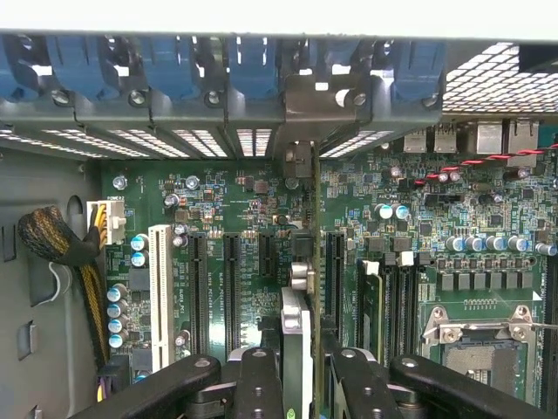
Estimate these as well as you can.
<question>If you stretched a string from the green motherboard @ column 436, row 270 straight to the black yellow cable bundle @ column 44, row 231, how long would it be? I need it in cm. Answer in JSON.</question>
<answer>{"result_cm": 21.0}</answer>
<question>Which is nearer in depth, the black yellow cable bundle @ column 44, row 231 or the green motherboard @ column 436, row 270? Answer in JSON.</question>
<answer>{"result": "black yellow cable bundle"}</answer>
